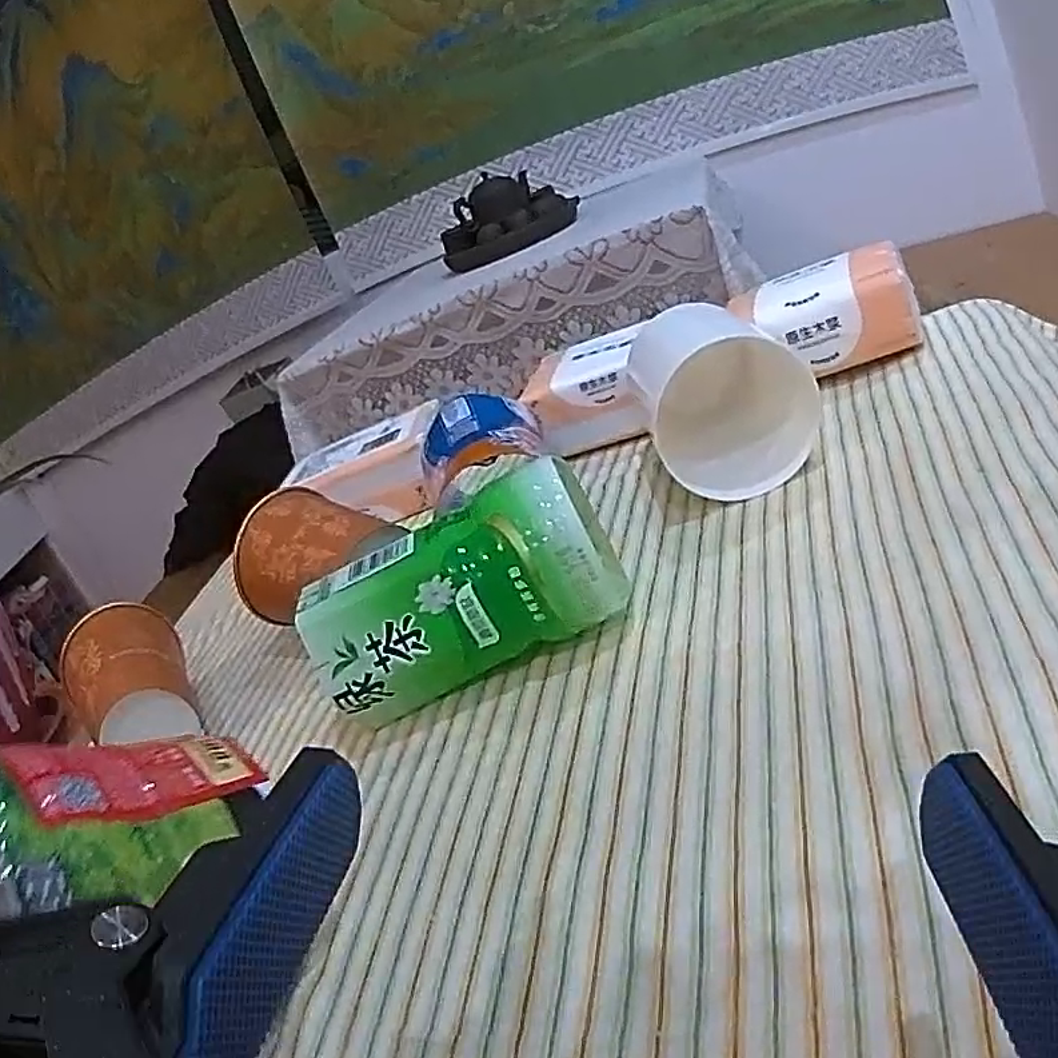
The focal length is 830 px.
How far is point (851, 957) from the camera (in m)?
0.168
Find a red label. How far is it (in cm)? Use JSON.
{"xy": [139, 781], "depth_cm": 18.3}
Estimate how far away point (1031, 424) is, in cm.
32.2
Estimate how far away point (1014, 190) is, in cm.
159.6
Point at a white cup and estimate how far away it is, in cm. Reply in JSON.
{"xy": [733, 402], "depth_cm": 34.6}
